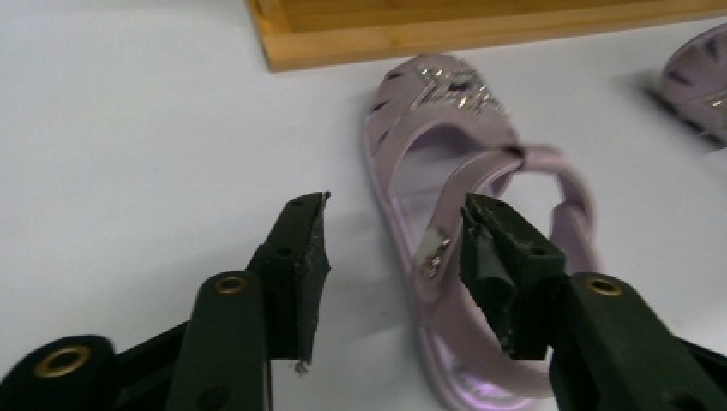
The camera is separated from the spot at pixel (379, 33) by 23.9 cm.
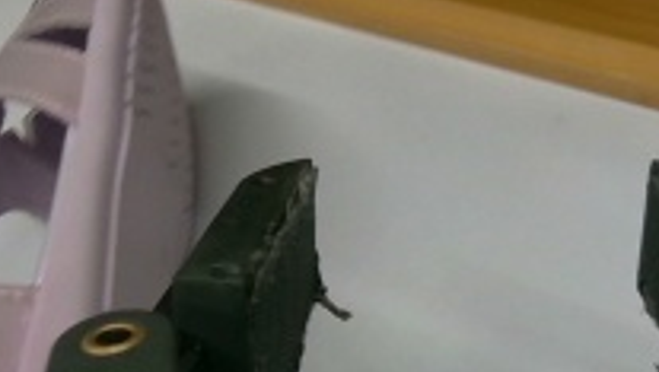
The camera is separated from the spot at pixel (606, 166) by 20.3 cm.
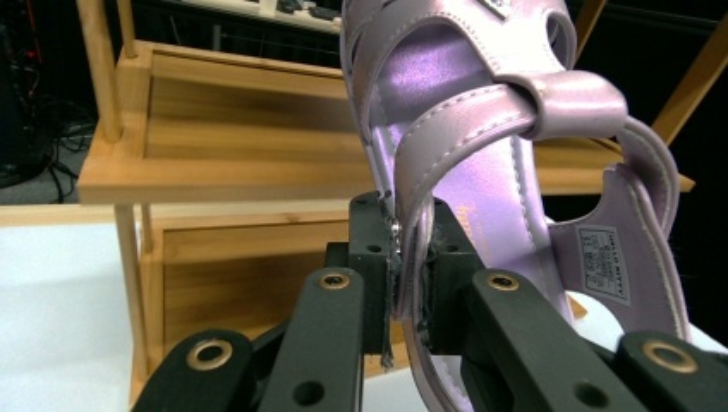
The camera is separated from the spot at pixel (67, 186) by 138.3 cm.
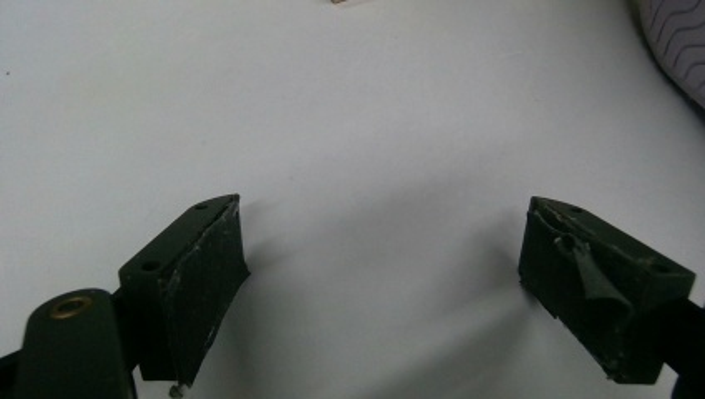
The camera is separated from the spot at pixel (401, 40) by 14.5 cm.
